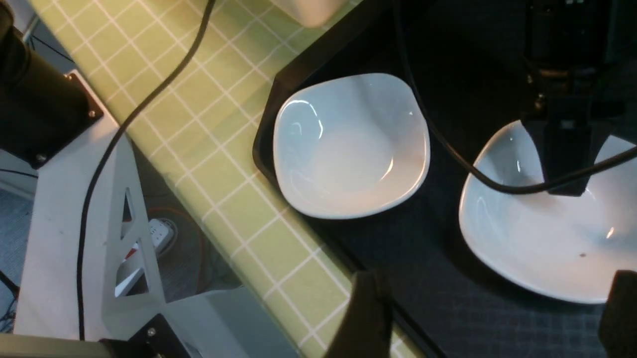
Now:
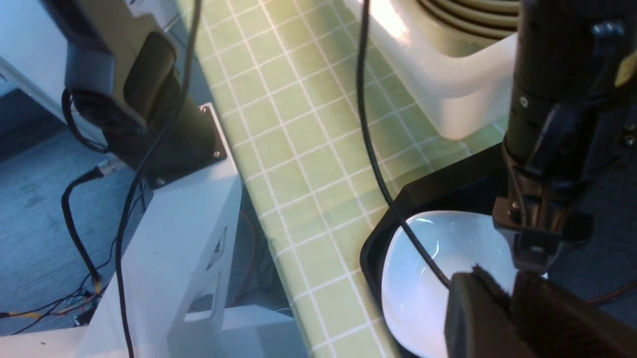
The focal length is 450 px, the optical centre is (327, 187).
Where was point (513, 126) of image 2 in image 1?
moved
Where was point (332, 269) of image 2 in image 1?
[231, 179]
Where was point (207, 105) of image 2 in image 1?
[72, 72]
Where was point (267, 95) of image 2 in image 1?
[129, 42]
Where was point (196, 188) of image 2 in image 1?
[81, 155]
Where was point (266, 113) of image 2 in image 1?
[132, 59]
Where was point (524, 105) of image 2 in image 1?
moved
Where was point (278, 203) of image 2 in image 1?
[164, 138]
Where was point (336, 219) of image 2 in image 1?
[224, 134]
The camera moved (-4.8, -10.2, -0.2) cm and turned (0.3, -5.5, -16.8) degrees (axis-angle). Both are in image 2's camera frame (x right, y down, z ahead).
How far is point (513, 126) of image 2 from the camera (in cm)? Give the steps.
In image 1: it moved, so can't triangulate
Depth: about 26.9 cm
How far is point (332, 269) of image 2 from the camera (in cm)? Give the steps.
In image 1: (231, 179)
Lens distortion: small
With the camera's turn undone = (231, 179) rotated by (-0.3, 5.5, 16.8) degrees = (281, 161)
Parallax in y = 161 - 269 = -108 px
Pixels from centre = 161 - 187 = -26 px
Depth = (focal length * move down - pixels from centre * move ahead) / parallax = (450 * (-10.2) - (-26) * (-0.2)) / (-108) = (-4590 - 5.2) / (-108) = -4595.2 / (-108) = 42.5 cm
